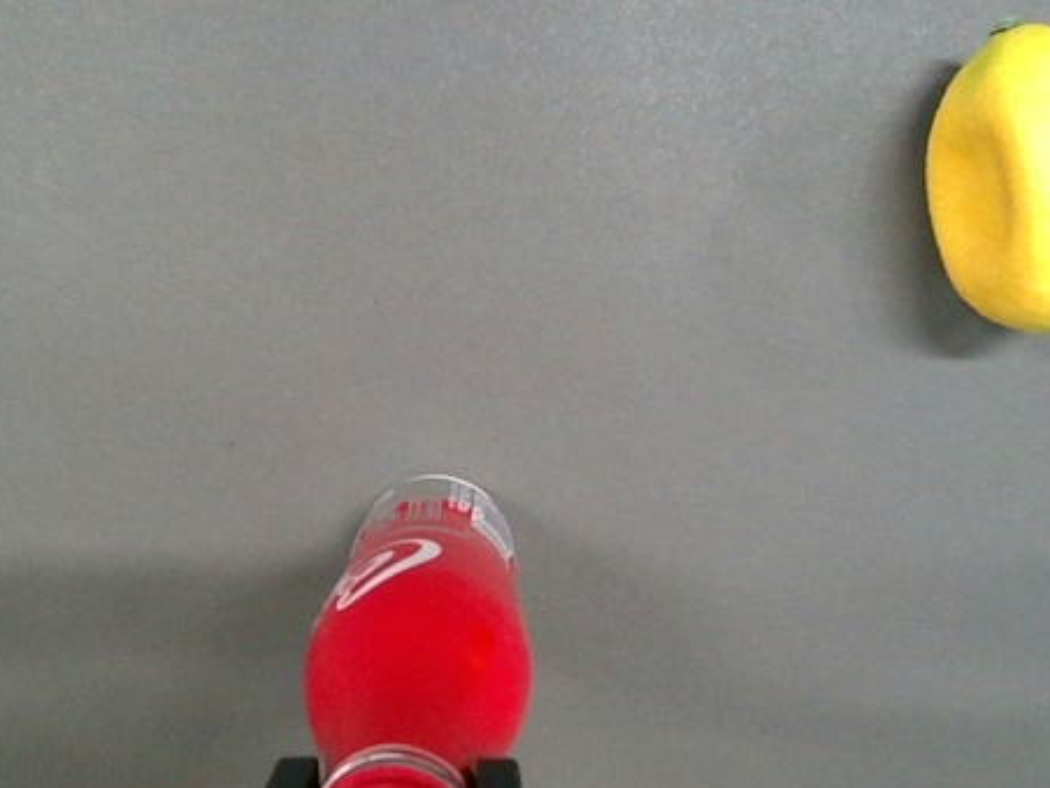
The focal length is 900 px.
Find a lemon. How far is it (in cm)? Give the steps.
Position in the image: (1044, 175)
Edges: (1044, 24), (1044, 331)
Size in pixels = 331 - 24 = 307 px
Real size ≈ 8.4 cm
Distance from the camera = focal length * real size / size in pixels = 900 * 8.4 / 307 = 24.6 cm
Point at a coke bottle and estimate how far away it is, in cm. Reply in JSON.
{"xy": [410, 656], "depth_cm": 17.4}
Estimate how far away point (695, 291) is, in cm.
29.0
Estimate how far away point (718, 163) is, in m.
0.28
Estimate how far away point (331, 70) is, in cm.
27.5
